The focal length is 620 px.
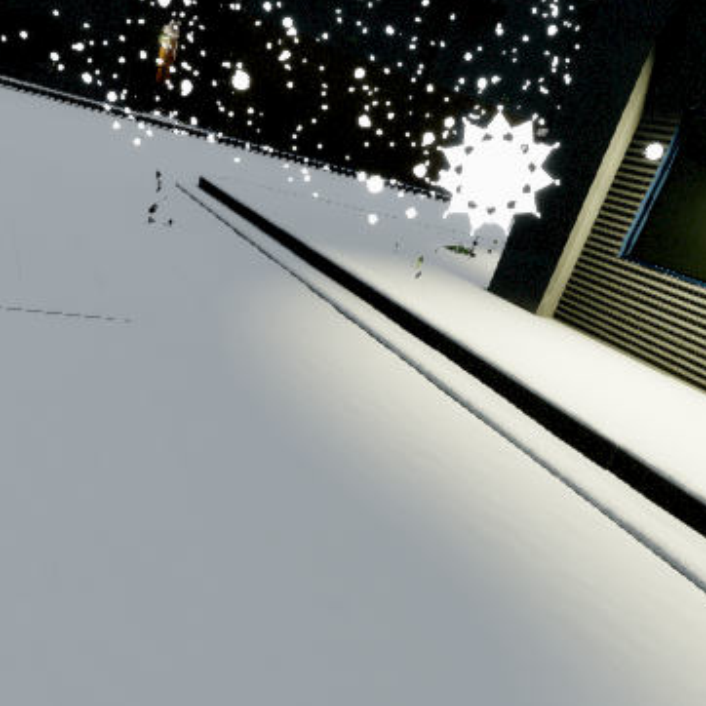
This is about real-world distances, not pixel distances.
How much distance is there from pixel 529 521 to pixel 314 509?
1.21 metres

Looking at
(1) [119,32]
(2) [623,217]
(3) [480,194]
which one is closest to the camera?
(3) [480,194]

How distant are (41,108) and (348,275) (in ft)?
54.4

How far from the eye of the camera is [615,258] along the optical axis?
7141 mm

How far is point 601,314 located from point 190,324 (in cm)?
472

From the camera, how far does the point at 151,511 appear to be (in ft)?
7.72

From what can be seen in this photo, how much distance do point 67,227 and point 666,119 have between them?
6.16 meters

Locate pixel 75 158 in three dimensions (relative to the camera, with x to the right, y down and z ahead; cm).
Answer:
(-493, -338, 1091)

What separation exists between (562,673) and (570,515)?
1311 mm

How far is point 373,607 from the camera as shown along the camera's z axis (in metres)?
2.25

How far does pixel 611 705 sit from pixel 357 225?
379 inches

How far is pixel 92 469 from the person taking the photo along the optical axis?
8.17 feet

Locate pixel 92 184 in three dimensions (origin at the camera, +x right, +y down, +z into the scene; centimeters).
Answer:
(-383, -243, 903)

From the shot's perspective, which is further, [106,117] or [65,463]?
[106,117]

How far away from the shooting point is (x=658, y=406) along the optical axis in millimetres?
5243

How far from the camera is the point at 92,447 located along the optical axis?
104 inches

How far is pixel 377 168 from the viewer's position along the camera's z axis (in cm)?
3468

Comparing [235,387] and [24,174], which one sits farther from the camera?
[24,174]

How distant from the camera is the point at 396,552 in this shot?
8.61 feet

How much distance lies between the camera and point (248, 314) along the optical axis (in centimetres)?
523

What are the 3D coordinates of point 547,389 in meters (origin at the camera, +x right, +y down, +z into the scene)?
(1.37, 0.28, 4.61)

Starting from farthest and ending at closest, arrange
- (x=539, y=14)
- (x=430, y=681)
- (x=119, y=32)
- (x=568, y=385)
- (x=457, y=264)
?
(x=539, y=14)
(x=119, y=32)
(x=457, y=264)
(x=568, y=385)
(x=430, y=681)

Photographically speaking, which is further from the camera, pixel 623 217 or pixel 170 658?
pixel 623 217
